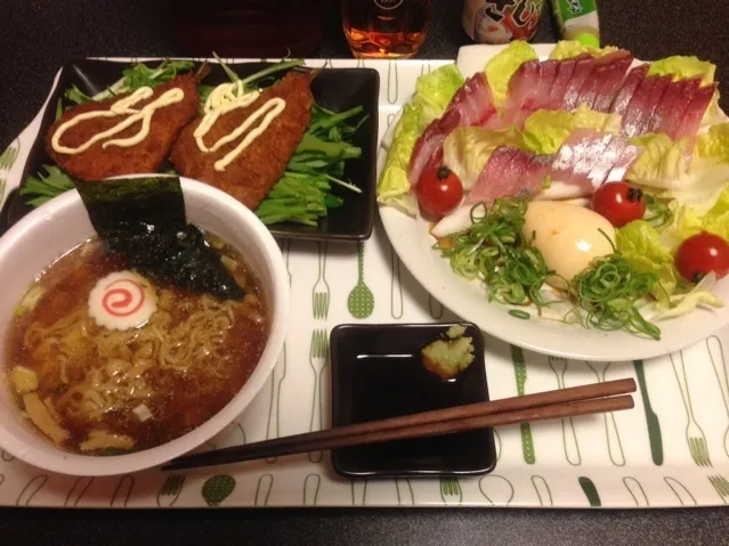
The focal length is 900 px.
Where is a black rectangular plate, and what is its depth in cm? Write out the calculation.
Pixel: (404, 391)
Endpoints: (337, 326), (472, 474)
Size in pixels = sqrt((472 - 337)^2 + (474 - 326)^2) = 200 px
Physical size: about 9.7 cm
Depth = focal length * physical size / size in pixels = 900 * 9.7 / 200 = 43.6 cm
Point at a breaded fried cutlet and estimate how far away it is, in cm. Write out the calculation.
Pixel: (119, 154)
Endpoints: (56, 162), (199, 105)
Size in pixels = sqrt((199 - 56)^2 + (162 - 105)^2) = 154 px
Physical size: about 8.4 cm
Depth = focal length * physical size / size in pixels = 900 * 8.4 / 154 = 49.1 cm
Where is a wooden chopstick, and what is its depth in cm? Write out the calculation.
Pixel: (432, 424)
Endpoints: (162, 469), (634, 390)
Size in pixels = sqrt((634 - 162)^2 + (469 - 390)^2) = 479 px
Physical size: about 21.4 cm
Depth = focal length * physical size / size in pixels = 900 * 21.4 / 479 = 40.2 cm
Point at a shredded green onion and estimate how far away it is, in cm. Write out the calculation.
Pixel: (500, 253)
Endpoints: (471, 209), (537, 307)
Size in pixels = sqrt((537 - 471)^2 + (307 - 209)^2) = 118 px
Physical size: about 6.3 cm
Depth = focal length * physical size / size in pixels = 900 * 6.3 / 118 = 48.1 cm
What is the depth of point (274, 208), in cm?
49.1
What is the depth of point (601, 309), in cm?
45.3
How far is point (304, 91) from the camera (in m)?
0.516
